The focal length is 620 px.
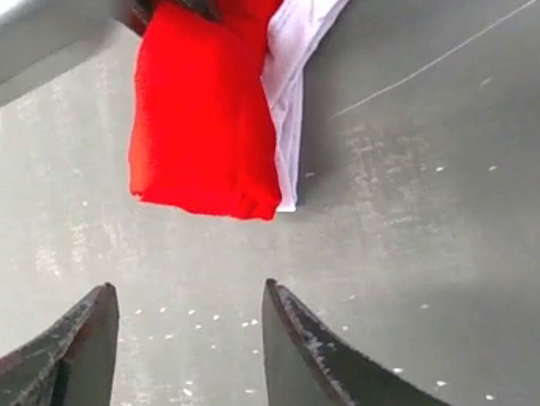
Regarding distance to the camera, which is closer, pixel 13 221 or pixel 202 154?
pixel 202 154

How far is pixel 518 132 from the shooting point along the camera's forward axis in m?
0.204

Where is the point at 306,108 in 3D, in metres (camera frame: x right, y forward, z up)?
(0.013, 0.240, 0.036)

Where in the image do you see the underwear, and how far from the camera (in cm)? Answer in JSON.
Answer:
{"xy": [205, 118], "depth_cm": 19.5}

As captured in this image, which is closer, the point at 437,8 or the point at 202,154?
the point at 202,154

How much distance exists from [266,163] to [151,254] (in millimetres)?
94

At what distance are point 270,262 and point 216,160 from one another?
0.065m

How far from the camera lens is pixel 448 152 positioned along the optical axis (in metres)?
0.214

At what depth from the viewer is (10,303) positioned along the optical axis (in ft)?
1.059

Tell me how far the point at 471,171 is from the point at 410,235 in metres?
0.030

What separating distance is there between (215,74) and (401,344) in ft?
0.373

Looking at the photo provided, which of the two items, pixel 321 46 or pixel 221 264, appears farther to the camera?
pixel 221 264

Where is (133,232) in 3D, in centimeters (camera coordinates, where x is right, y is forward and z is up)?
(-6.4, 28.1, -1.4)

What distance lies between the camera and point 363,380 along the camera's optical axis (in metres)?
0.092

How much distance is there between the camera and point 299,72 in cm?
23.4

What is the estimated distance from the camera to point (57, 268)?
12.01 inches

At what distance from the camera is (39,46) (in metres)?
0.077

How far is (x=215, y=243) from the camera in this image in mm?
259
